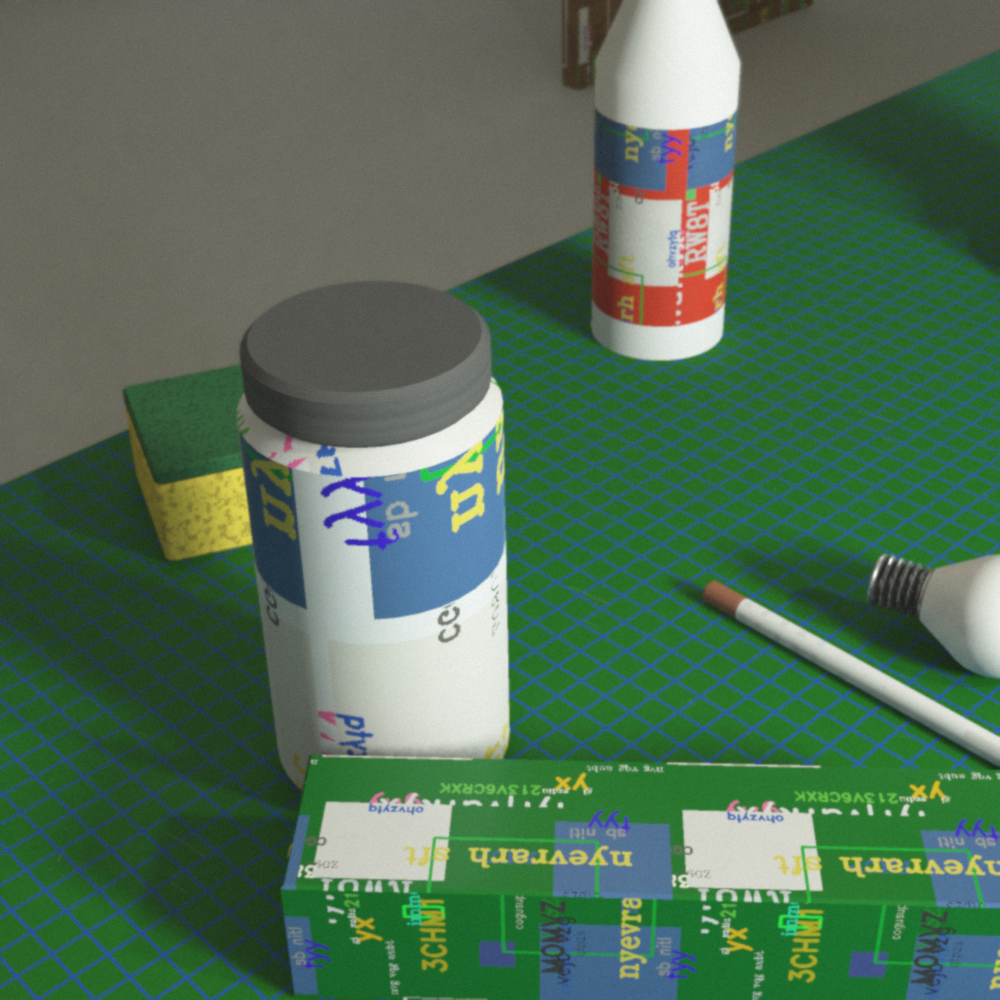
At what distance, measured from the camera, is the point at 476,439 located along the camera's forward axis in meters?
0.391

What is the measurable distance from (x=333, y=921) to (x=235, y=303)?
80.49 inches

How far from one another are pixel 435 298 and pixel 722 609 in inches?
6.40

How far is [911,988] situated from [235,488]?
26.9 cm

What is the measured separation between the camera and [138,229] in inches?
101.55

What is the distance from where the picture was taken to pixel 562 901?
37.5cm

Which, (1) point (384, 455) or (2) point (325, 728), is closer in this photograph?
(1) point (384, 455)

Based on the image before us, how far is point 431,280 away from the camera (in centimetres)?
241.1

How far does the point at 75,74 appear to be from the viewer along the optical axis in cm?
318.2

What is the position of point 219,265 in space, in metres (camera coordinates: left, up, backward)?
(0.422, 0.353, -2.466)

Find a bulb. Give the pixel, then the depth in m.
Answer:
(947, 605), 0.482 m

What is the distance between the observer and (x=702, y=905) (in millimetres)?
373

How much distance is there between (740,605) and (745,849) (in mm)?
140

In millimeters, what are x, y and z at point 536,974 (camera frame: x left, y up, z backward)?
(-9, -113, -389)

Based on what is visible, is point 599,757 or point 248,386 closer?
point 248,386

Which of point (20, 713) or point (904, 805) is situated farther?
point (20, 713)

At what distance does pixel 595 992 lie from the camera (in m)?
0.392

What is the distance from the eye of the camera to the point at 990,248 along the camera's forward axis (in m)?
0.738
